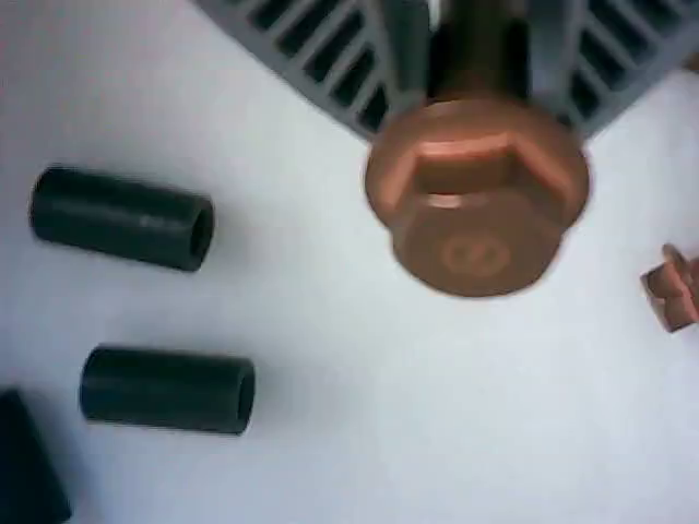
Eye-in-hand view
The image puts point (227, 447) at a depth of 22 cm.
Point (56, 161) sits 23 cm from the camera.
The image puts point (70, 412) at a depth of 22 cm.
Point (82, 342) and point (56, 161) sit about 8 cm from each other.
